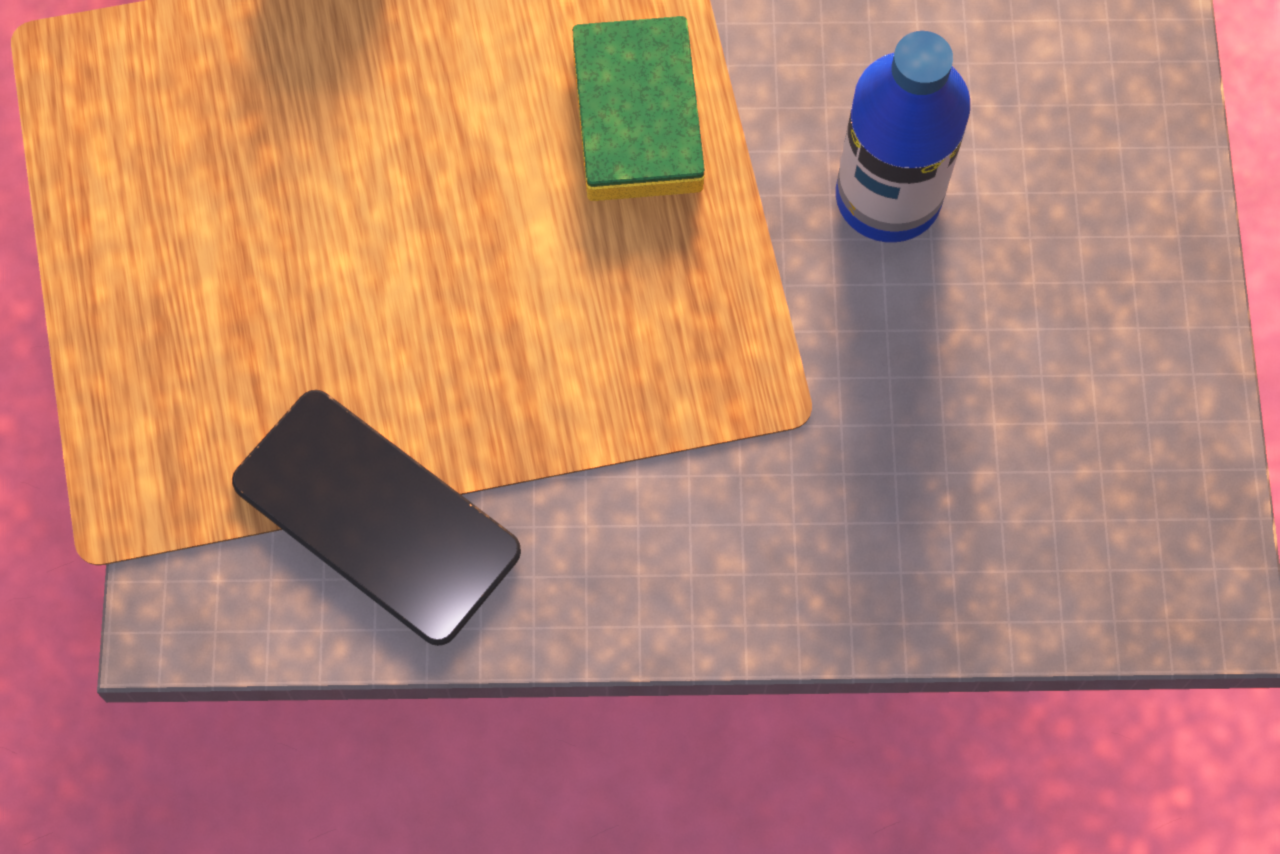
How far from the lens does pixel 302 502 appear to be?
46.79 inches

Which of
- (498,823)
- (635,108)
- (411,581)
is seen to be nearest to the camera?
(411,581)

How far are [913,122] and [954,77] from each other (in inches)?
1.34

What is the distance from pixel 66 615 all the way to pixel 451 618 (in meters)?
0.787

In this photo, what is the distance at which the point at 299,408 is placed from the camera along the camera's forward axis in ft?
3.961

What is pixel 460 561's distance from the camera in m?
1.178

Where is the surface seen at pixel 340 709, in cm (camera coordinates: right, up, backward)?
(-24.8, -23.4, -182.7)

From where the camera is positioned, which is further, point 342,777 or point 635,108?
point 342,777

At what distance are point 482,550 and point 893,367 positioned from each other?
0.823ft

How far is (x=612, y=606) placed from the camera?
1.181 meters

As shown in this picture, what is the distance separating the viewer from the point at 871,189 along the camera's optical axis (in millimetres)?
1204

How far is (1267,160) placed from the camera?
6.585ft

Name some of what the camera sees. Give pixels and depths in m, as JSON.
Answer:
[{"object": "phone", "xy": [377, 517], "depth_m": 1.186}]

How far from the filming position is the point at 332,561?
3.863 ft

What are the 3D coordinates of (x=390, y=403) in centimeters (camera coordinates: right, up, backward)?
(-13.8, 1.3, -121.7)

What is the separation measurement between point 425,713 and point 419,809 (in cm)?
8.0

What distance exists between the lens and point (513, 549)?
1180mm

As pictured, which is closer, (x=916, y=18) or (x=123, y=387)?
(x=123, y=387)
